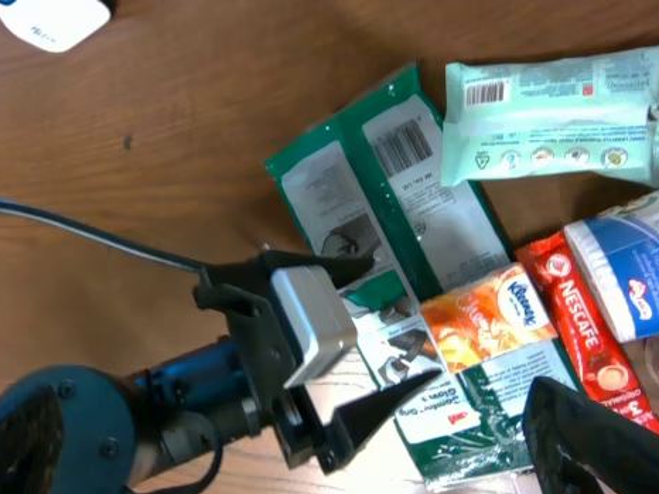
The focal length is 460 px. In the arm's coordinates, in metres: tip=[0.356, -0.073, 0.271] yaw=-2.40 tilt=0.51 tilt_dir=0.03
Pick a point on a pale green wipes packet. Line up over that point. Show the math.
Pale green wipes packet: pixel (566, 115)
Going straight down, the gripper lands at: (429, 266)
Offset right in the image ≈ 0.081 m
Offset up in the image ≈ 0.100 m
Image right, in the arm's axes = (cos(yaw), sin(yaw)) = (cos(-2.40), sin(-2.40)) = (-0.737, -0.675)
Image up, in the arm's axes = (-sin(yaw), cos(yaw)) = (0.675, -0.737)
Move = offset right · image right + offset up · image up = 0.081 · (-0.737, -0.675) + 0.100 · (0.675, -0.737) = (0.008, -0.128) m
New position = tip + move = (0.356, -0.073) + (0.008, -0.128) = (0.364, -0.201) m
Length of the move = √(0.008² + (-0.128)²) = 0.128 m
Lined up before the move (within 0.02 m)? 0.128 ≥ 0.02, so no
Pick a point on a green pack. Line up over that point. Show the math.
Green pack: pixel (355, 171)
Going straight down, the gripper lands at: (429, 266)
Offset right in the image ≈ -0.055 m
Offset up in the image ≈ 0.070 m
Image right, in the arm's axes = (cos(yaw), sin(yaw)) = (cos(-2.40), sin(-2.40)) = (-0.737, -0.675)
Image up, in the arm's axes = (-sin(yaw), cos(yaw)) = (0.675, -0.737)
Move = offset right · image right + offset up · image up = -0.055 · (-0.737, -0.675) + 0.070 · (0.675, -0.737) = (0.088, -0.014) m
New position = tip + move = (0.356, -0.073) + (0.088, -0.014) = (0.444, -0.087) m
Length of the move = √(0.088² + (-0.014)²) = 0.089 m
Lined up before the move (within 0.02 m)? 0.089 ≥ 0.02, so no
